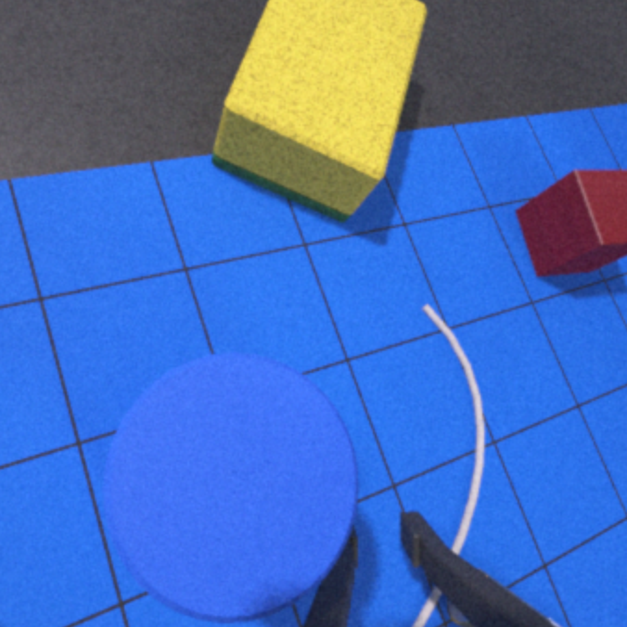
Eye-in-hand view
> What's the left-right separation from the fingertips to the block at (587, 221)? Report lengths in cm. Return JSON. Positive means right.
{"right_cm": 10.1}
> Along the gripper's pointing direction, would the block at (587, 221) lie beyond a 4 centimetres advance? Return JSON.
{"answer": true}
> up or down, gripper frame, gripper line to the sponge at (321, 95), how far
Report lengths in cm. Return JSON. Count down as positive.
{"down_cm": -15.5}
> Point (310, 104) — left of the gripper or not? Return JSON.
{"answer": true}
